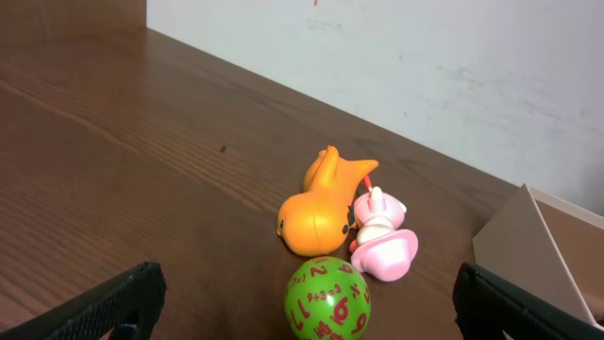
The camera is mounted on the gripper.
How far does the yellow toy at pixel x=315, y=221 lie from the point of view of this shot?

274 millimeters.

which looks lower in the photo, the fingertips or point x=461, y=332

Point x=461, y=332.

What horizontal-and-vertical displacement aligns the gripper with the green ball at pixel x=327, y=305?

Right: 17 millimeters, down: 103 millimeters.

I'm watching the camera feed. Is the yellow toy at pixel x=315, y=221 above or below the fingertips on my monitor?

Above.

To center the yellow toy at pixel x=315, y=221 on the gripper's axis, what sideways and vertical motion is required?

Right: 10 millimeters, down: 89 millimeters.

